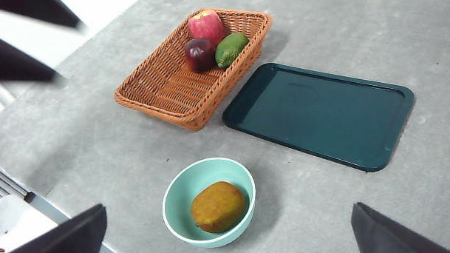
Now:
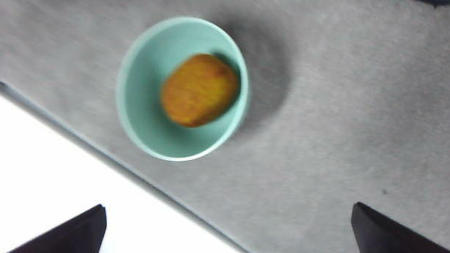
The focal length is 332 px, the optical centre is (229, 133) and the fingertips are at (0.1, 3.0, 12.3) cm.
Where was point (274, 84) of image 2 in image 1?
[269, 210]
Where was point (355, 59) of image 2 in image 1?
[322, 198]
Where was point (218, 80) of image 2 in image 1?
[235, 196]
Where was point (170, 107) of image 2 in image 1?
[197, 211]
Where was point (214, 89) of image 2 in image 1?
[232, 201]
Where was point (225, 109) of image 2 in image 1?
[235, 221]
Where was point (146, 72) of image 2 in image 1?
[180, 193]
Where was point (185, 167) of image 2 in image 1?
out of view
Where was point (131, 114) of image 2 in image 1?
[168, 214]
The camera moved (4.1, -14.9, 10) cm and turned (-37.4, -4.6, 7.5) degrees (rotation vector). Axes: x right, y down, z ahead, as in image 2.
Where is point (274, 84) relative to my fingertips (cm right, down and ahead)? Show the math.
In image 1: (269, 210)
Lens distortion: small
Without the rotation = (269, 210) rotated by (37.4, 4.6, -7.5) degrees = (296, -26)
Shift in y = -26 − 84 = -110 px
Pixels from centre = -26 − 133 = -159 px
Depth = (focal length × move down − pixels from centre × move ahead) / shift = (332 × (-14.9) − (-159) × 10) / (-110) = (-4946.8 − (-1590)) / (-110) = -3356.8 / (-110) = 30.5 cm
Right of the camera = (x − centre x) × depth / focal length = (274 − 229) × 30.5 / 332 = 4.1 cm
Down from the camera = (y − centre y) × depth / focal length = (84 − 133) × 30.5 / 332 = -4.5 cm
Offset = (right, down, depth) − fingertips = (4.1, -4.5, 30.5) − (0.1, 3.0, 12.3) = (4.0, -7.5, 18.2) cm
If I closed now, would that point be between the fingertips? no
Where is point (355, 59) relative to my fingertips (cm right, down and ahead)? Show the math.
In image 1: (322, 198)
Lens distortion: small
Without the rotation = (322, 198) rotated by (37.4, 4.6, -7.5) degrees = (357, -50)
Shift in y = -50 − 59 = -109 px
Pixels from centre = -50 − 133 = -183 px
Depth = (focal length × move down − pixels from centre × move ahead) / shift = (332 × (-14.9) − (-183) × 10) / (-109) = (-4946.8 − (-1830)) / (-109) = -3116.8 / (-109) = 28.6 cm
Right of the camera = (x − centre x) × depth / focal length = (355 − 229) × 28.6 / 332 = 10.9 cm
Down from the camera = (y − centre y) × depth / focal length = (59 − 133) × 28.6 / 332 = -6.4 cm
Offset = (right, down, depth) − fingertips = (10.9, -6.4, 28.6) − (0.1, 3.0, 12.3) = (10.8, -9.4, 16.3) cm
If I closed now, would that point be between the fingertips? no
